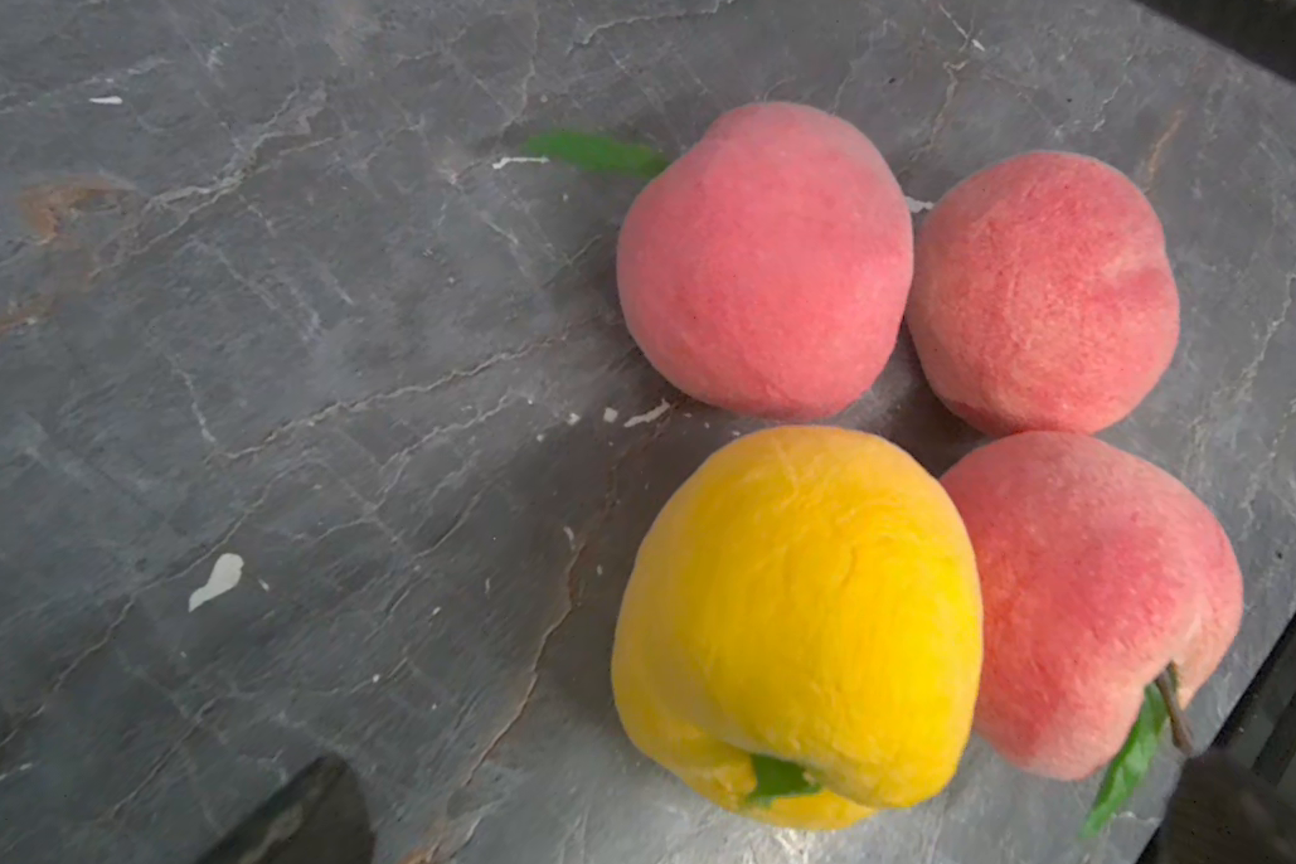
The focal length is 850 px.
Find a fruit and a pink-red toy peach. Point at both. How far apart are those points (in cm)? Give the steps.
Fruit: pixel (800, 610), depth ≈ 14.6 cm
Pink-red toy peach: pixel (1111, 578), depth ≈ 18.2 cm
Offset across the image ≈ 6.9 cm
Depth offset = 18.2 - 14.6 = 3.6 cm
Straight-line distance = √(offset across the image² + depth offset²) = √(6.9² + 3.6²) = 7.8 cm
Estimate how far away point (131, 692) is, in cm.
16.0
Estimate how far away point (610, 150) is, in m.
0.247
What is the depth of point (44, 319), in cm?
17.3
